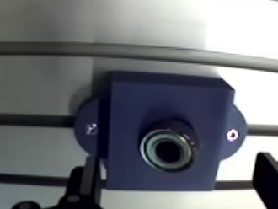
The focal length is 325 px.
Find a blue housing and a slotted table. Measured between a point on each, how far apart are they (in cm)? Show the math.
Blue housing: pixel (129, 108), depth ≈ 18.9 cm
Slotted table: pixel (187, 16), depth ≈ 18.9 cm
Gap in the image plane ≈ 6.8 cm
Depth gap = 18.9 − 18.9 = 0.0 cm
Total distance = √(gap in the image plane² + depth gap²) = √(6.8² + 0.0²) = 6.8 cm
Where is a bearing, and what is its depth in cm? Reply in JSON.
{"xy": [168, 147], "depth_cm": 19.6}
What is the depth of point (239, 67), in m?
0.21
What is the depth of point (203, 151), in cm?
20.3
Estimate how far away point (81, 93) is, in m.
0.21
